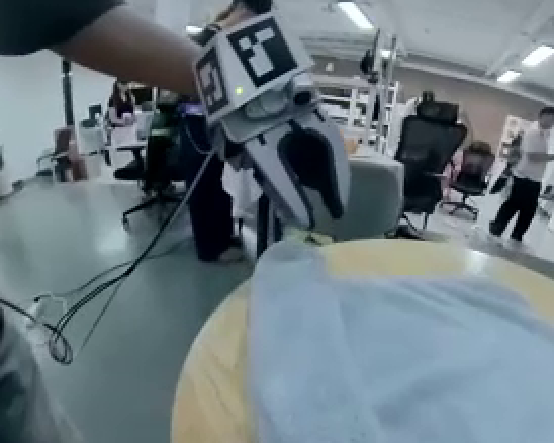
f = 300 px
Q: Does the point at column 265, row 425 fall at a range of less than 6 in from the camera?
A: No
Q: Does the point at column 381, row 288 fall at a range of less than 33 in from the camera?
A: Yes
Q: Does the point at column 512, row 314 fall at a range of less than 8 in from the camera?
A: No
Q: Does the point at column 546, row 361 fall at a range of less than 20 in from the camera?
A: Yes
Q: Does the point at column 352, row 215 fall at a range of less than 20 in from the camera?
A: No
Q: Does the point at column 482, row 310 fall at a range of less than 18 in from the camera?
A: Yes
